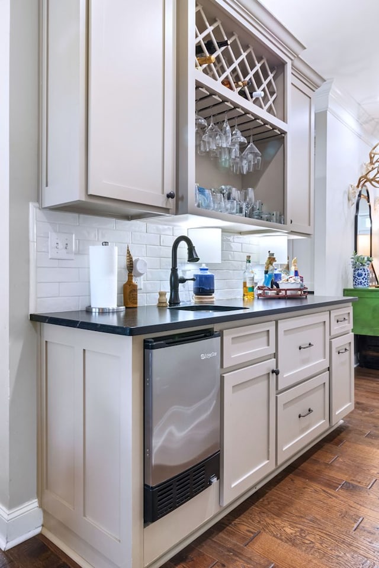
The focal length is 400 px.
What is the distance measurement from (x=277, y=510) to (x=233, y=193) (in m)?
1.70

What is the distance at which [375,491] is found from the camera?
1946 mm

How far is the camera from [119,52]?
1.58m

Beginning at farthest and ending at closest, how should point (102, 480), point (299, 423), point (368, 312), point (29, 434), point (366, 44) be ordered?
point (368, 312) → point (366, 44) → point (299, 423) → point (29, 434) → point (102, 480)

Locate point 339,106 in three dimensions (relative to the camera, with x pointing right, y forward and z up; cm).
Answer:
(155, 411, 184)

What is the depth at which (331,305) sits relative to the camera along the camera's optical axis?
2.49 m

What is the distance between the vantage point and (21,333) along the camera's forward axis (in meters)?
1.60

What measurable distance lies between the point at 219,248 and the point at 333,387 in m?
1.15

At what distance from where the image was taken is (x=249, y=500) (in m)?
1.84

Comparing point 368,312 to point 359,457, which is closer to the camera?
point 359,457

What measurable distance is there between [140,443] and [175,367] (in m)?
0.27

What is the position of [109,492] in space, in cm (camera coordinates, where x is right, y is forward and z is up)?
(-27, 134, -70)

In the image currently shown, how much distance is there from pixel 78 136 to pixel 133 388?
923 millimetres

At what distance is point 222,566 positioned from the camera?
142cm

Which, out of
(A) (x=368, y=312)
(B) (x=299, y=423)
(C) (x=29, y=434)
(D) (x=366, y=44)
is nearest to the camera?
(C) (x=29, y=434)

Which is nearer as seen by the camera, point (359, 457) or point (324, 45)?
point (359, 457)

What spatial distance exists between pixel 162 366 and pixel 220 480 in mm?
631

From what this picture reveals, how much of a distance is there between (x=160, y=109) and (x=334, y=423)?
2152 mm

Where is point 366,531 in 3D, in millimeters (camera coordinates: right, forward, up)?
(724, 1630, -1013)

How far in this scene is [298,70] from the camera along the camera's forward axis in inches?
109

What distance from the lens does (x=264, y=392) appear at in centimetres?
187

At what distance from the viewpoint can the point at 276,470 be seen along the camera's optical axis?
2031 mm

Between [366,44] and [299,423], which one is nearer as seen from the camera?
[299,423]
